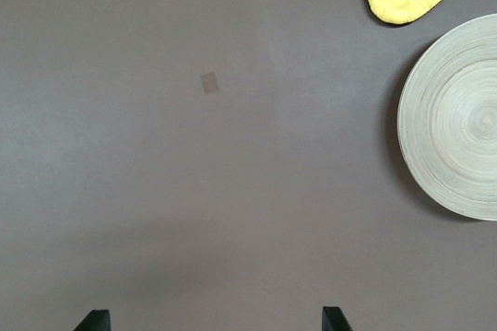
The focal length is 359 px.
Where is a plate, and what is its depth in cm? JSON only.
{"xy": [472, 117], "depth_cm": 53.9}
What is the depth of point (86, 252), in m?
0.60
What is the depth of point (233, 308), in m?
0.60
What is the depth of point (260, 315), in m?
0.59
